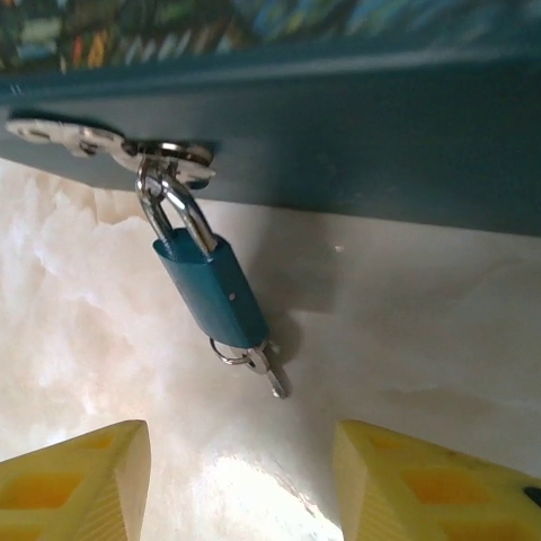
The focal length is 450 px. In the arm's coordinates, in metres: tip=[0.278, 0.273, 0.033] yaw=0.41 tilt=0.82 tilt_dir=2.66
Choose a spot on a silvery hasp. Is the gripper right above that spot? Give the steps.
Silvery hasp: at (109, 142)
Going straight down, the gripper lands at: (290, 426)
Error right in the image ≈ 0.003 m
Error up in the image ≈ 0.051 m
Image right, in the arm's axes = (cos(yaw), sin(yaw)) = (cos(0.41), sin(0.41)) = (0.917, 0.399)
Image up, in the arm's axes = (-sin(yaw), cos(yaw)) = (-0.399, 0.917)
Move = error right × image right + error up × image up = 0.003 × (0.917, 0.399) + 0.051 × (-0.399, 0.917) = (-0.018, 0.048) m
New position = tip + move = (0.278, 0.273) + (-0.018, 0.048) = (0.260, 0.321) m
Distance to move = √((-0.018)² + 0.048²) = 0.051 m
Lined up (within 0.02 m)? 0.051 ≥ 0.02, so no
